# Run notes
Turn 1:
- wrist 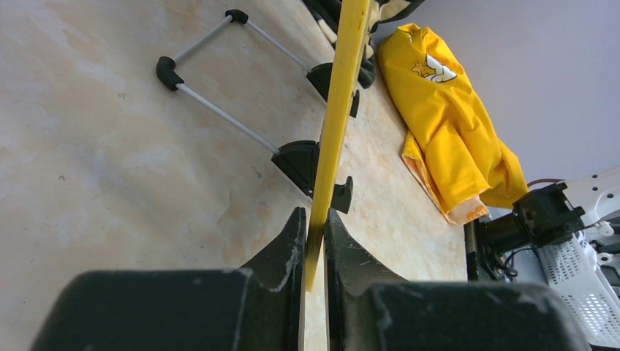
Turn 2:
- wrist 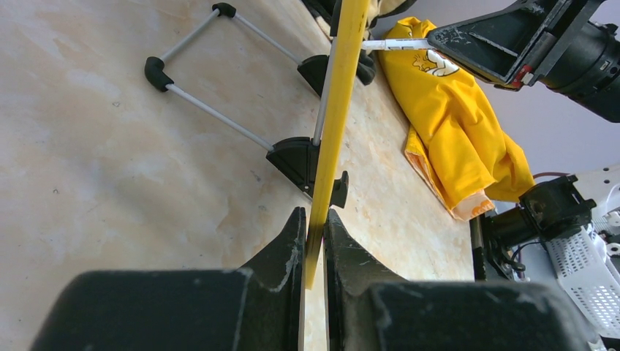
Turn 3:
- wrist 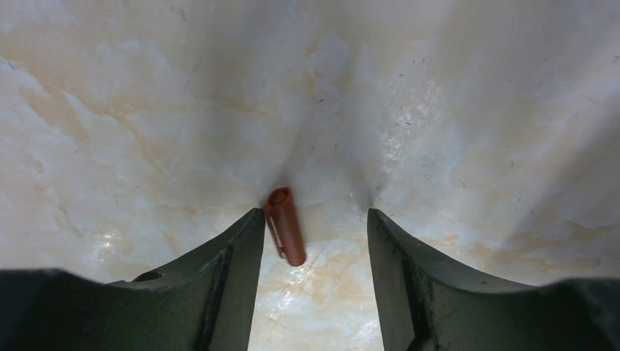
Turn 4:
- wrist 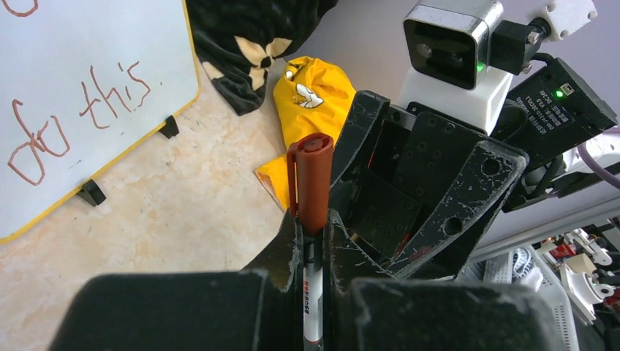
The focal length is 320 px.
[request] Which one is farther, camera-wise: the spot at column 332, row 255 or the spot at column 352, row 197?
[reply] spot at column 352, row 197
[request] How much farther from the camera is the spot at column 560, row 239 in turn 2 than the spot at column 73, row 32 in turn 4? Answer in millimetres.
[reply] 205
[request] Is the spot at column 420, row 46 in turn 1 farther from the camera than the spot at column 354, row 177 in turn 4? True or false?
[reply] true
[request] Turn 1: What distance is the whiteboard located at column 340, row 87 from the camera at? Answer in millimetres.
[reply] 94
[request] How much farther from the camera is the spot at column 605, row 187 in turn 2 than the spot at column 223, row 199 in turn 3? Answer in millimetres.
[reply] 315
